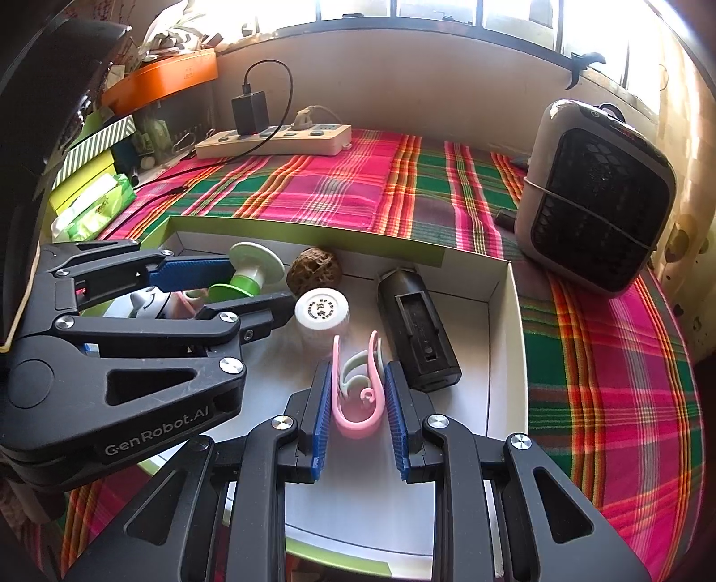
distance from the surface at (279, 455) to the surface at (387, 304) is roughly 8.6cm
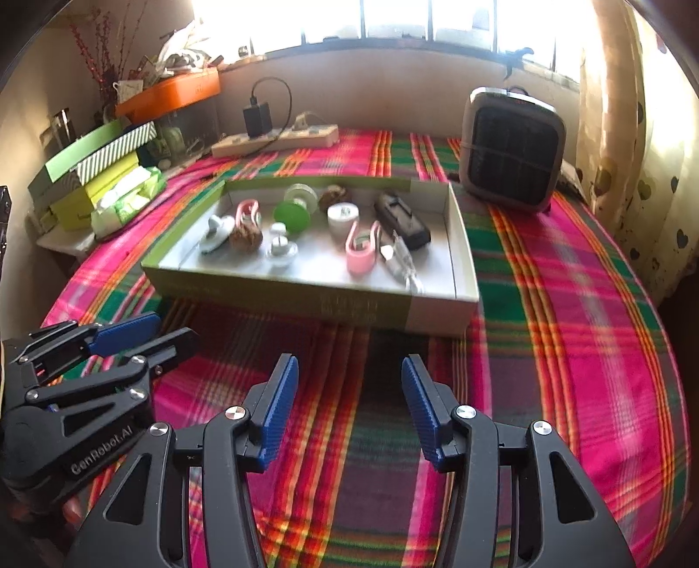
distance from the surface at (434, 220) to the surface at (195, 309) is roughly 22.2cm
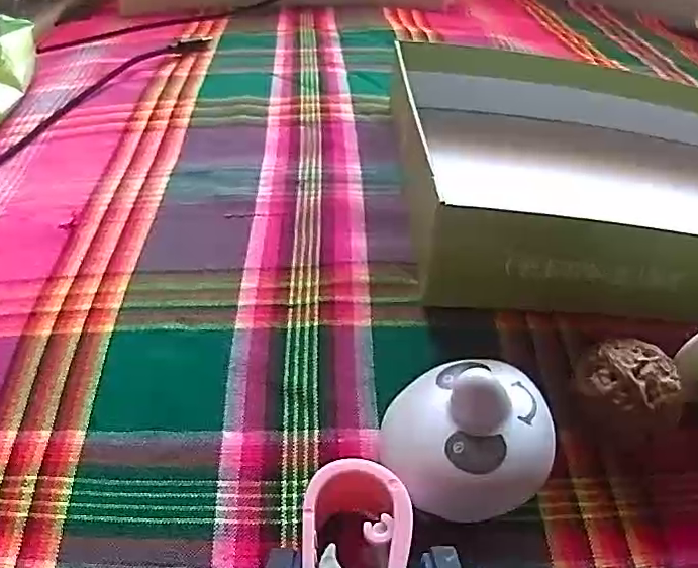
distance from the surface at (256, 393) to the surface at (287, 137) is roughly 14.3cm
